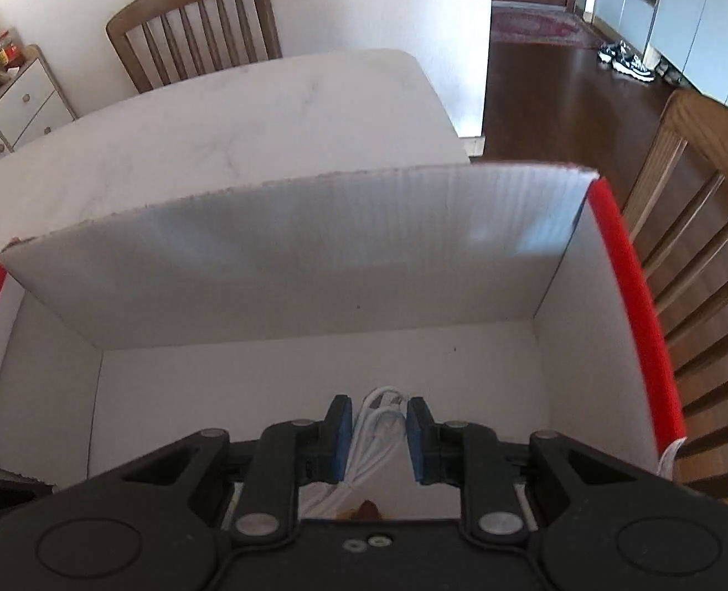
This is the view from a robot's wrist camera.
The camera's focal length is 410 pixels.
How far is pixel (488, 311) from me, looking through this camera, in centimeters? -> Around 20.3 centimeters.
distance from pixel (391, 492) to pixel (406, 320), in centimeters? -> Around 8.6 centimeters.
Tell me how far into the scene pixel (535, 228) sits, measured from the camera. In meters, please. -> Around 0.149 meters.
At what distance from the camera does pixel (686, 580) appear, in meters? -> Around 0.031 meters.
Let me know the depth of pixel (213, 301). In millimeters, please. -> Around 191 millimeters.
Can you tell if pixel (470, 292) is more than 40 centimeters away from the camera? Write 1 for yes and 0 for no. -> 0
